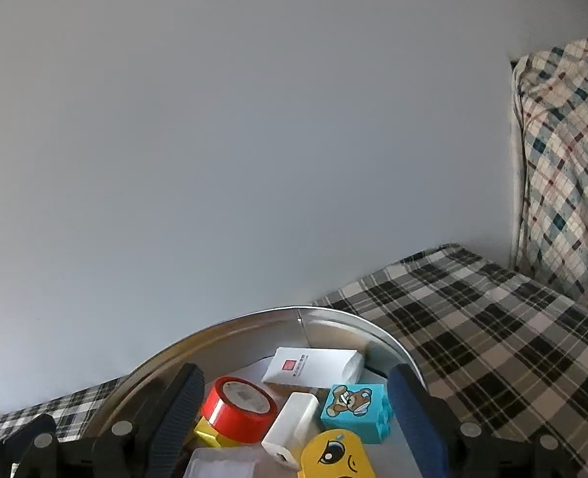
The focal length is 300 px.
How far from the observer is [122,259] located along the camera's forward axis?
334 mm

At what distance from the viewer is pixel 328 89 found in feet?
1.117

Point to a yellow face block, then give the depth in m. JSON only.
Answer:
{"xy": [342, 474], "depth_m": 0.120}

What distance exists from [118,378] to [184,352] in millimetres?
199

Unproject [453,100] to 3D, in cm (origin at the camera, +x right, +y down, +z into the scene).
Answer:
(23.7, -22.1, 37.5)

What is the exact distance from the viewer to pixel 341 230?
1.257 feet

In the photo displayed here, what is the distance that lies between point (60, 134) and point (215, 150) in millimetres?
215

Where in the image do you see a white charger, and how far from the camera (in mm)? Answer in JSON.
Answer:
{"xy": [291, 428], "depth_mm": 160}

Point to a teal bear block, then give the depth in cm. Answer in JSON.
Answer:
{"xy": [354, 405], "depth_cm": 16.8}

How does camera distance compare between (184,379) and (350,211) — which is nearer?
(184,379)

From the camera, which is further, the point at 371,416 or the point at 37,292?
the point at 37,292

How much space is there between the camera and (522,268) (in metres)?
0.442

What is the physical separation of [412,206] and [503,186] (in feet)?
0.681

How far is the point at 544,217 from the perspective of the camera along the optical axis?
38.0 cm

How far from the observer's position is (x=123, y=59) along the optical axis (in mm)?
277

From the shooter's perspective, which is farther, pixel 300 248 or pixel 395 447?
pixel 300 248

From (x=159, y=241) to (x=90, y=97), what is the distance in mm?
216

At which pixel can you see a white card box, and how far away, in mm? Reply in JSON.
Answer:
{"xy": [316, 367], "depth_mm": 223}

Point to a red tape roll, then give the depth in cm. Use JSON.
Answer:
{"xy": [238, 408], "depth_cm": 17.9}

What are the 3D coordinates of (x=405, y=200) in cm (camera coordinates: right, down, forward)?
(15.2, -5.7, 39.3)

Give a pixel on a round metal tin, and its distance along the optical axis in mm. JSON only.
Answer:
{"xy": [175, 357], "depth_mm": 261}

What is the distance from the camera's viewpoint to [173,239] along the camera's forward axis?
343mm

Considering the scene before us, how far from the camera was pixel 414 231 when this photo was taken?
1.332ft
